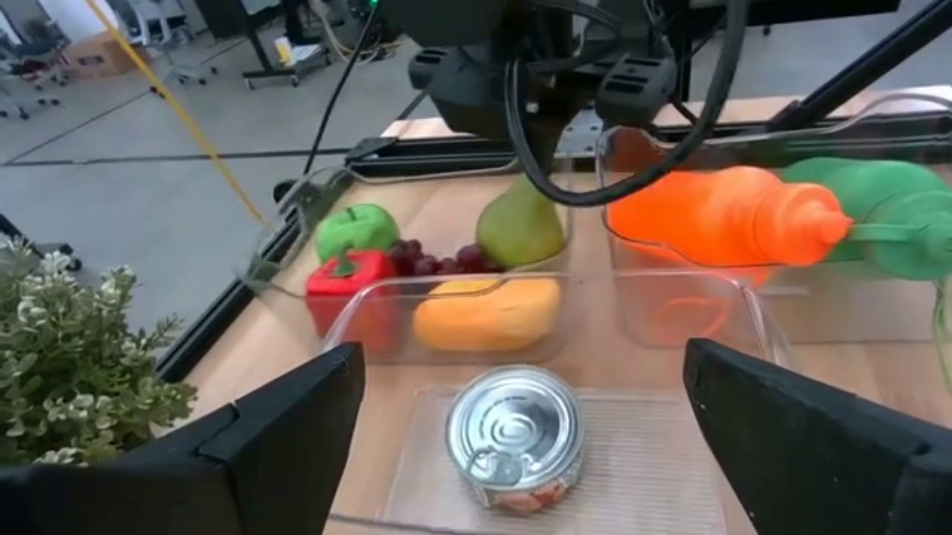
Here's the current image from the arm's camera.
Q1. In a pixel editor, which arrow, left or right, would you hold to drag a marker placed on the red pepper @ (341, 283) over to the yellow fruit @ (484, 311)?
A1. right

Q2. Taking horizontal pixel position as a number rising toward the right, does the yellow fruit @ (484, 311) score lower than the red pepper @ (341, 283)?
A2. no

